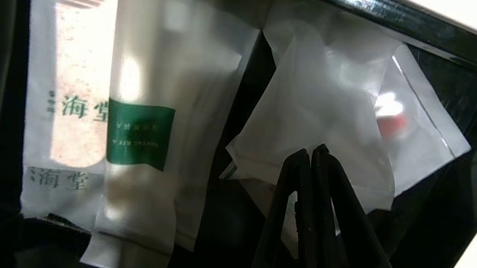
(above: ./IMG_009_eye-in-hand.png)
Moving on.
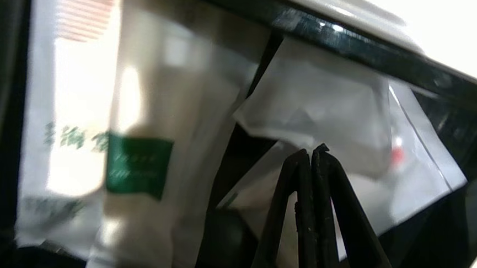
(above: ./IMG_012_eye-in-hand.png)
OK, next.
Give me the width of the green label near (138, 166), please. around 2.4 cm
